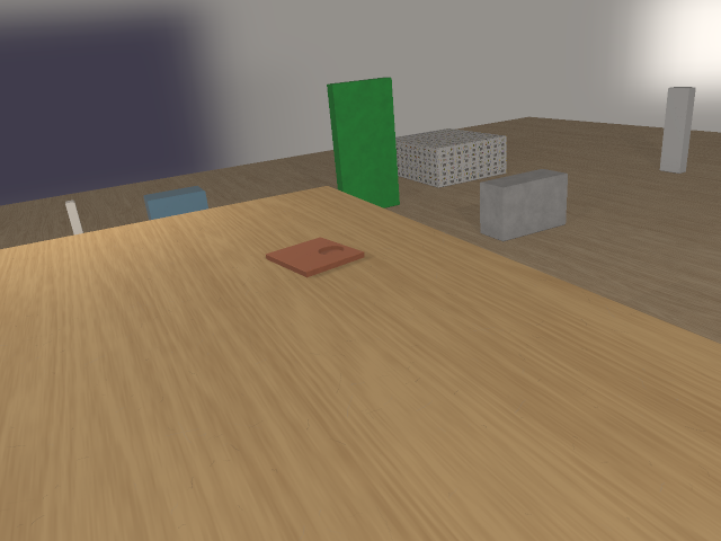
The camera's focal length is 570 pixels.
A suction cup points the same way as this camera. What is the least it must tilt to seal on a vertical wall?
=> 21 degrees
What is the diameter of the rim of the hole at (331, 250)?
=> 0.040 m
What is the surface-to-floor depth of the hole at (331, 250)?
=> 0.006 m
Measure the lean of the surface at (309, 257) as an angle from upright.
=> 90 degrees
